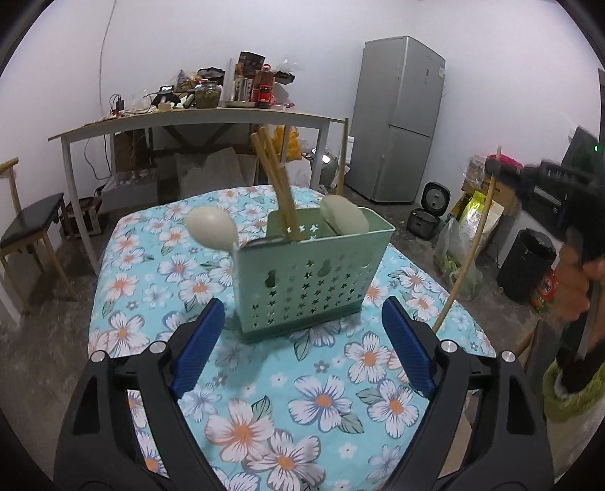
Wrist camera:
Depth comparison between the spot at column 407, row 166 and the floral tablecloth at pixel column 321, row 408: which is farther? Answer: spot at column 407, row 166
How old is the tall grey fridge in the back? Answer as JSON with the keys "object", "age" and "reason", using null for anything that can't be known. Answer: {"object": "tall grey fridge", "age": null, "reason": "The photo doesn't show how old the fridge is."}
What depth does the camera see the pale spoon at pixel column 212, row 229 at? Use centimeters. Round it. Number only. Answer: 22
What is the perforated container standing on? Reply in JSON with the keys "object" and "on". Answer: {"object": "perforated container", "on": "table with a floral cloth"}
camera distance: the spot at column 412, row 355 less than the utensil holder at pixel column 314, row 276? Write 1 for yes and 0 for no. Answer: 1
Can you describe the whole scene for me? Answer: A table with a blue flowered cloth stands in a white-walled room, and a pale green holder with utensils in it sits on top. Behind it are a cluttered raised table, a tall grey fridge and a wooden chair with a dark seat. Dark gripper jaws with blue pads reach in from the bottom, and part of a person's hand holding a black device shows at the right.
